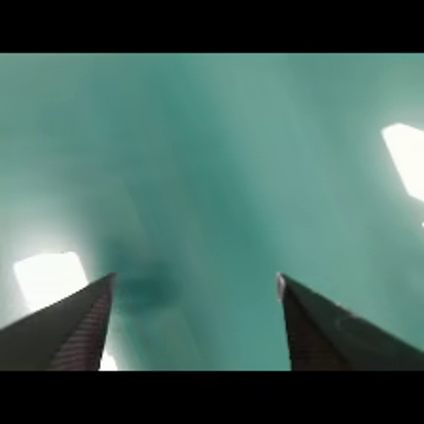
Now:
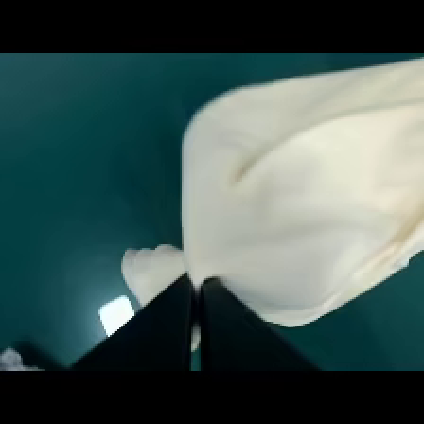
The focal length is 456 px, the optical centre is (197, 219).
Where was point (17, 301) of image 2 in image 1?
out of view
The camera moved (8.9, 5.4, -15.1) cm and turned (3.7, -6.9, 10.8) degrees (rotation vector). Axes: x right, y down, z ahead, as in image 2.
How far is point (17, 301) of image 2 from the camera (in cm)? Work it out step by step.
Match in image 1: out of view, so can't triangulate
Depth by eye ≈ 49.2 cm
